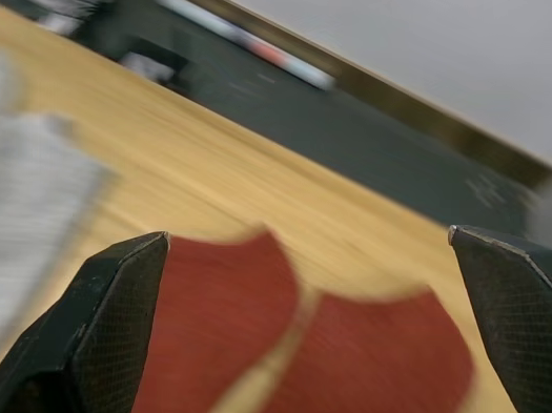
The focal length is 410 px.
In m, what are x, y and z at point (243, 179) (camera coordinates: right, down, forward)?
(-0.022, -0.018, 0.270)

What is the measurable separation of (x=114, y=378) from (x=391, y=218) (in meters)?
0.209

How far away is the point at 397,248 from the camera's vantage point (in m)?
0.244

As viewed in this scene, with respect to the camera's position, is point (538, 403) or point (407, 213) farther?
point (407, 213)

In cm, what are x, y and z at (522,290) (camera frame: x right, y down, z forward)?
(4.5, 1.5, 7.5)

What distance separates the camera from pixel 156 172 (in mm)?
268

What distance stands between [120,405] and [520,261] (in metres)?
0.077

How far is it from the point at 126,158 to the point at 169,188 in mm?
39

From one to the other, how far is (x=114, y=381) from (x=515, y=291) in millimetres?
74

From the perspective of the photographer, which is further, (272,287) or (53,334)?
(272,287)

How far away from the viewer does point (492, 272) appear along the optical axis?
0.085 metres

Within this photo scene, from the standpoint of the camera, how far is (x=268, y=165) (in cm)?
27.7

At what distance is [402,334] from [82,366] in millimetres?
190

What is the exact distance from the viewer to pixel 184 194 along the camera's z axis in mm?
261

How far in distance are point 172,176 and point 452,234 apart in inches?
7.84

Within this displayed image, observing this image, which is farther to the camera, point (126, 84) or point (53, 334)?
point (126, 84)

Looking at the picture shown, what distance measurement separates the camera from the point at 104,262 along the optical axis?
78 millimetres

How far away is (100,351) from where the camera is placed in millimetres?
66

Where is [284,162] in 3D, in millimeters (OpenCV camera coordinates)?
(5, -30, 279)

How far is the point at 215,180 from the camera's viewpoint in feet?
0.880

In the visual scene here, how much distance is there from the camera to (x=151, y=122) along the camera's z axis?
0.289 meters
